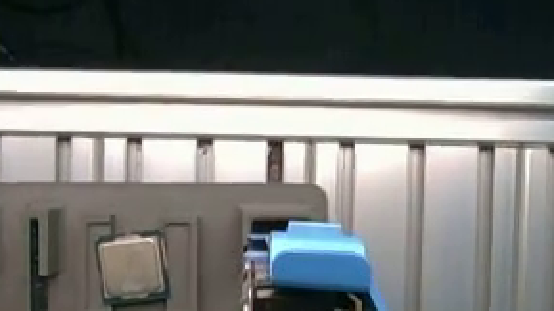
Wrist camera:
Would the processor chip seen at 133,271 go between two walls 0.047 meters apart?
Yes.
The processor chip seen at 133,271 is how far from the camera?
40.9 centimeters.
